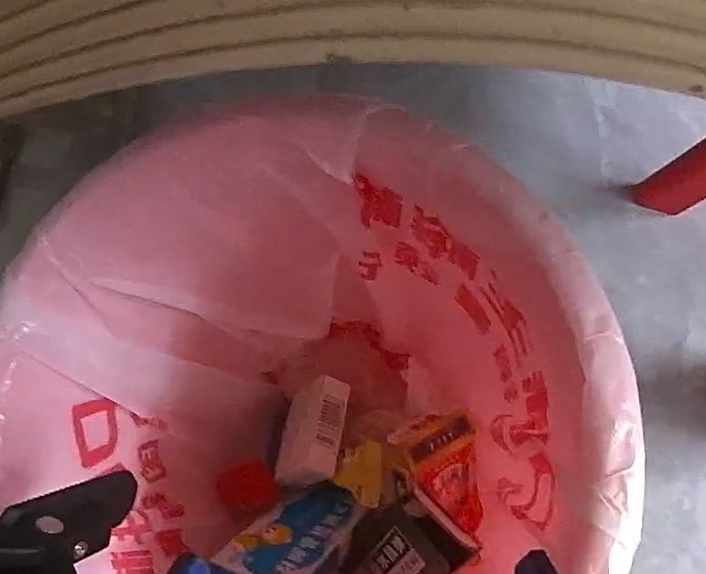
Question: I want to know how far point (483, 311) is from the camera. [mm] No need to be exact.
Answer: 240 mm

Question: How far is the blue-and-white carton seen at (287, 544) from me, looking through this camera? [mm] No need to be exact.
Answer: 304 mm

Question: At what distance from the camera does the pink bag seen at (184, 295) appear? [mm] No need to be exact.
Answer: 280 mm

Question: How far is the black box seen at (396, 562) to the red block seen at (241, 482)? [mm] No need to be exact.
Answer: 118 mm

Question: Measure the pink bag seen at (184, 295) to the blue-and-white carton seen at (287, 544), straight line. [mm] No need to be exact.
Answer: 156 mm

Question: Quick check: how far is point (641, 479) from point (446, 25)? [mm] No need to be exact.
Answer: 120 mm

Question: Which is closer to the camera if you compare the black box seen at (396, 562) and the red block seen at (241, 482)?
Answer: the black box

